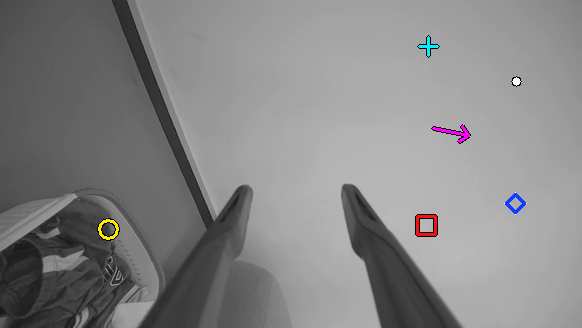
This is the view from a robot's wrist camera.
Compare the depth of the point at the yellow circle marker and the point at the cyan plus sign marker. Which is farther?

The point at the cyan plus sign marker

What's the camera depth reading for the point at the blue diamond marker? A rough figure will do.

0.69 metres

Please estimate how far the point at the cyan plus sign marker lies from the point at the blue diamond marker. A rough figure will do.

0.60 metres

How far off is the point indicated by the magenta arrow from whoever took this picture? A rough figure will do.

0.60 metres

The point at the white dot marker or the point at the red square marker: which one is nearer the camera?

The point at the white dot marker

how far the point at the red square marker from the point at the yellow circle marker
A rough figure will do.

0.91 metres

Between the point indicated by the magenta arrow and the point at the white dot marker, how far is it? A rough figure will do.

0.16 metres

